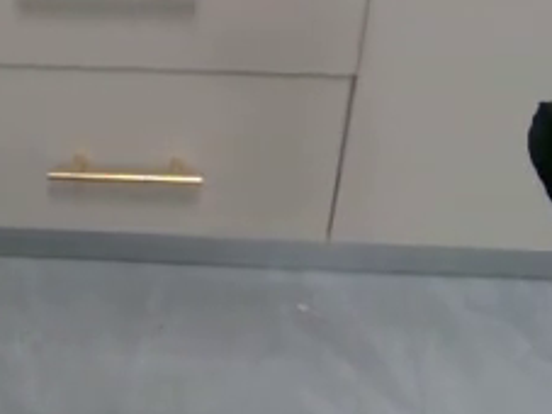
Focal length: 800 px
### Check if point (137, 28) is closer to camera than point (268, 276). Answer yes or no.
yes

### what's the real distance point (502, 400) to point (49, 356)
The direct distance between point (502, 400) and point (49, 356) works out to 47.1cm.

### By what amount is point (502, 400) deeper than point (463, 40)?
The depth gap between point (463, 40) and the farther point (502, 400) is 20.7cm.

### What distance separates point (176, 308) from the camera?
From the viewpoint of this photo, point (176, 308) is 89.6cm away.

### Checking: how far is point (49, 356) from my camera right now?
The depth at point (49, 356) is 84.2cm.

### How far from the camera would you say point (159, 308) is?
Along the camera's viewing axis, point (159, 308) is 89.4cm out.

